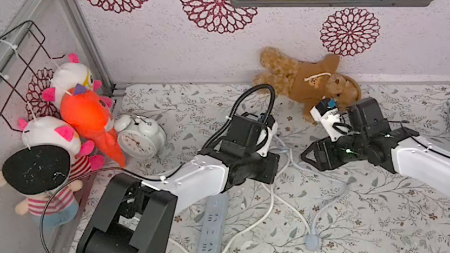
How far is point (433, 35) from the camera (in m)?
1.158
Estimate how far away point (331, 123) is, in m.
0.853
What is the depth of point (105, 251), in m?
0.499
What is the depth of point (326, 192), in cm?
100.6
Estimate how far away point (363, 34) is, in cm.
115.8
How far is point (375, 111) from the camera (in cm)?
76.4
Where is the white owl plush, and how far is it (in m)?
(73, 73), 0.970 m
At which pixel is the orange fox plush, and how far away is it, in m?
(78, 106), 0.882 m
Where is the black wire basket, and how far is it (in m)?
(17, 57), 0.802 m
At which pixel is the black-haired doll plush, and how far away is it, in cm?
(40, 173), 77.8 cm
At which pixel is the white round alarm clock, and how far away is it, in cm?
(140, 138), 98.9 cm
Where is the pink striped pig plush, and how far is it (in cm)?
(45, 130), 84.7 cm
